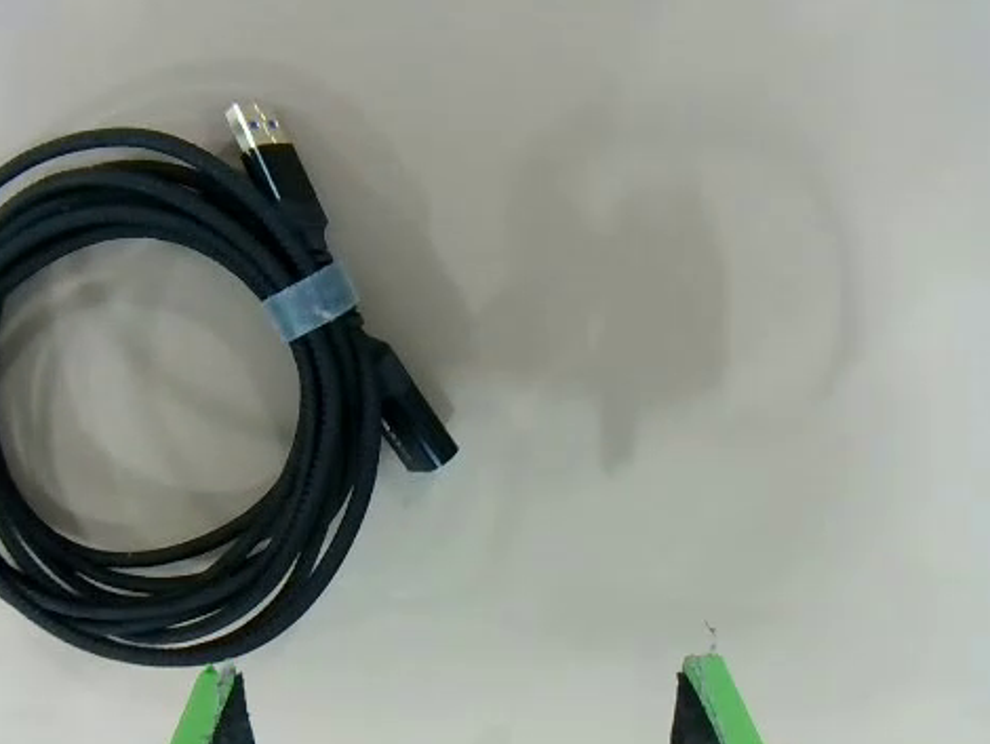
The estimate for the length of the grey strap is 18 millimetres.
The grey strap measures 11 millimetres across.
Measured from the camera, the grey strap is 157 millimetres away.
